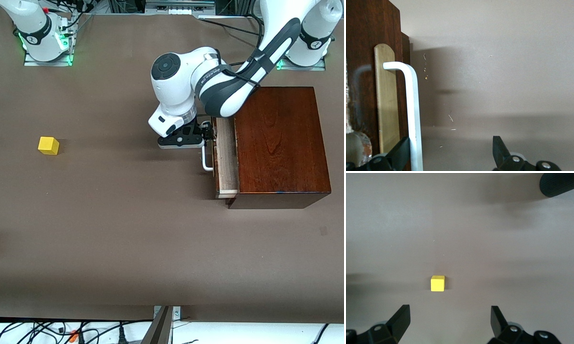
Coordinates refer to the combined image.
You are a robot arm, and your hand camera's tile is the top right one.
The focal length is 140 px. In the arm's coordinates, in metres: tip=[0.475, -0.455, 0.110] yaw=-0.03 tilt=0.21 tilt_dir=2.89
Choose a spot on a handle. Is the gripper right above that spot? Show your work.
Handle: pixel (413, 117)
Where the gripper would land: (468, 115)
Error right in the image ≈ -0.033 m
Error up in the image ≈ 0.033 m
Image right, in the arm's axes = (cos(yaw), sin(yaw)) = (cos(-0.03), sin(-0.03)) = (1.000, -0.030)
Image up, in the arm's axes = (-sin(yaw), cos(yaw)) = (0.030, 1.000)
Move = error right · image right + error up · image up = -0.033 · (1.000, -0.030) + 0.033 · (0.030, 1.000) = (-0.032, 0.034) m
Target = tip + move = (0.475, -0.455) + (-0.032, 0.034) = (0.443, -0.421) m
Distance to move = √((-0.032)² + 0.034²) = 0.047 m
Lined up (within 0.02 m)? 0.047 ≥ 0.02, so no
